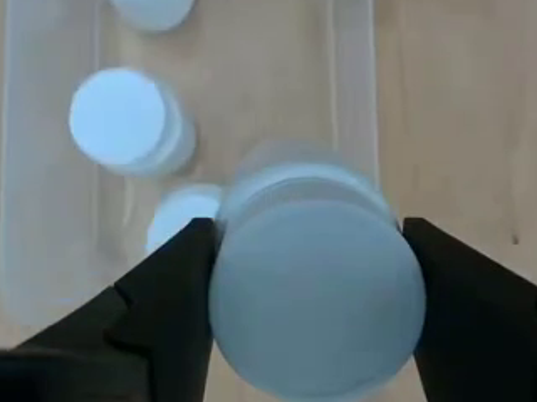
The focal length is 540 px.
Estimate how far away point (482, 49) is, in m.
0.286
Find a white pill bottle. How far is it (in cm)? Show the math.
Pixel: (314, 282)
Edge pixels: (212, 332), (401, 234)
Size in the image = √((401 − 212)² + (332 − 234)²) = 213 px
Physical size ≈ 3.7 cm
Depth = focal length × physical size ÷ size in the image = 540 × 3.7 ÷ 213 = 9.4 cm
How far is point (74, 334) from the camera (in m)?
0.062
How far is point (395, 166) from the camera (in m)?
0.280
